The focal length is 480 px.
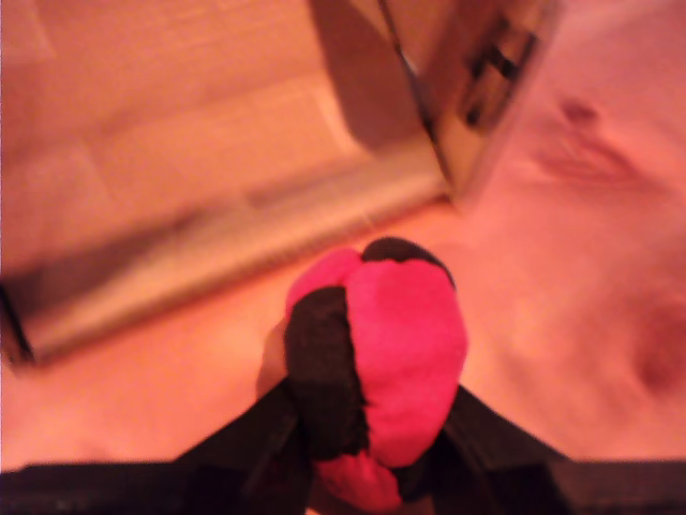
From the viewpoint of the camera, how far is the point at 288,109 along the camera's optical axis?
0.157 meters

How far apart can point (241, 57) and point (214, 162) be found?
3.5 cm

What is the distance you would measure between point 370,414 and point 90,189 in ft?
0.349

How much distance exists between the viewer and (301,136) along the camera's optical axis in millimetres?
157

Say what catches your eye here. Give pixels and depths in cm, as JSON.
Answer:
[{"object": "footbag", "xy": [374, 365], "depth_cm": 8.2}]

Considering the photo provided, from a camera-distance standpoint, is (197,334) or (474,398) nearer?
(474,398)

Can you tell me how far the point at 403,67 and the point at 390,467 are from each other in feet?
0.419

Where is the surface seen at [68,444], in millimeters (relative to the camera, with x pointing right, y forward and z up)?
(-76, 132, -50)

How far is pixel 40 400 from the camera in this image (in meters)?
0.136

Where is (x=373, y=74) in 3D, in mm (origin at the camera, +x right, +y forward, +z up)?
(9, 163, 63)

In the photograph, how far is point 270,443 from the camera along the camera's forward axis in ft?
0.274

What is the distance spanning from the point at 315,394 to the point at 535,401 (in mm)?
88

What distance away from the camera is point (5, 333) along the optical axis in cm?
13.5

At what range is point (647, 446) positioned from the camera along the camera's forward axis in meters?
0.142

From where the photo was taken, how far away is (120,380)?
0.457 ft

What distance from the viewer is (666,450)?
0.141 metres

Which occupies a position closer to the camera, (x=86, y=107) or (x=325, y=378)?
(x=325, y=378)

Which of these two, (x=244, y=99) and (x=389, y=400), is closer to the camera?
(x=389, y=400)
